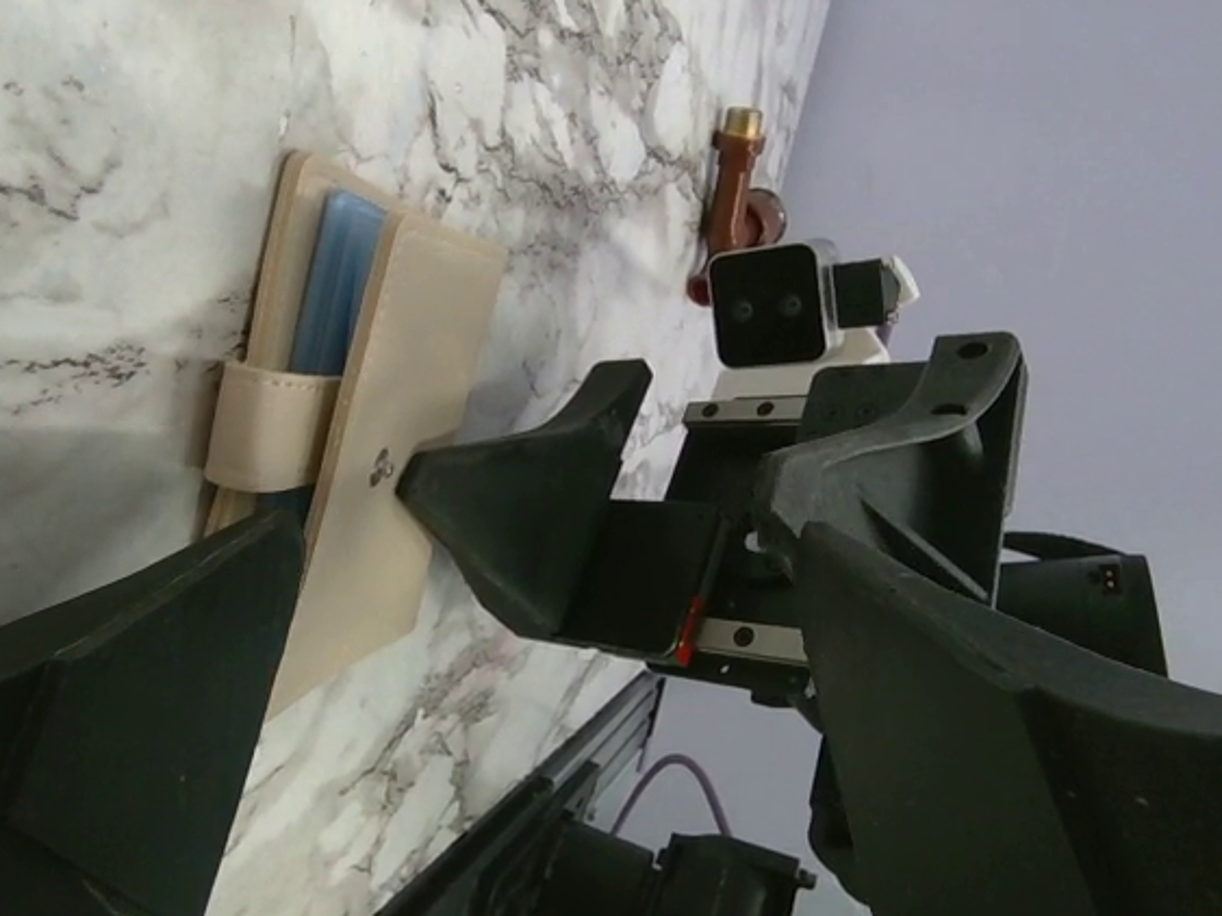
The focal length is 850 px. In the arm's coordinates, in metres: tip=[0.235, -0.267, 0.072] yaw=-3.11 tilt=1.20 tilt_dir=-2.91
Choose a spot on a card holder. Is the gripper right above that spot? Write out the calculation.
Card holder: pixel (294, 430)
Going straight down, the gripper lands at: (318, 479)
Offset right in the image ~ 0.001 m
Offset up in the image ~ 0.010 m
Image right, in the arm's axes = (cos(yaw), sin(yaw)) = (cos(-3.11), sin(-3.11)) = (-1.000, -0.032)
Image up, in the arm's axes = (-sin(yaw), cos(yaw)) = (0.032, -1.000)
Move = offset right * image right + offset up * image up = 0.001 * (-1.000, -0.032) + 0.010 * (0.032, -1.000) = (-0.001, -0.010) m
Target = tip + move = (0.235, -0.267) + (-0.001, -0.010) = (0.234, -0.277) m
Length of the move = sqrt((-0.001)**2 + (-0.010)**2) = 0.010 m
Lined up (within 0.02 m)? 0.010 < 0.02, so yes
